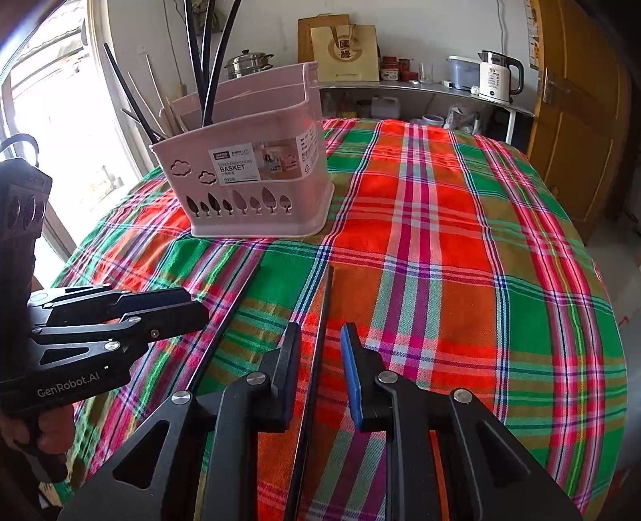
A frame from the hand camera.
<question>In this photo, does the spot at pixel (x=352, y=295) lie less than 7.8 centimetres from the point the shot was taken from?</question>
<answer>no</answer>
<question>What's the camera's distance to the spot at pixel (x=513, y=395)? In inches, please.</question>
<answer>approx. 3.8 inches</answer>
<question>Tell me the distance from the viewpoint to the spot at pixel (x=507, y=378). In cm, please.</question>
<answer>approx. 10.5 centimetres</answer>
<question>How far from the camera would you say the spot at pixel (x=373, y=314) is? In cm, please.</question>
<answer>approx. 15.2 centimetres</answer>
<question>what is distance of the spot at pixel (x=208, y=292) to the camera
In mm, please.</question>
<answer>approx. 180 millimetres</answer>
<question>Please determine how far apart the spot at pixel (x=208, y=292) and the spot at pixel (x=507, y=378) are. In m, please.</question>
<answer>approx. 0.219 metres</answer>
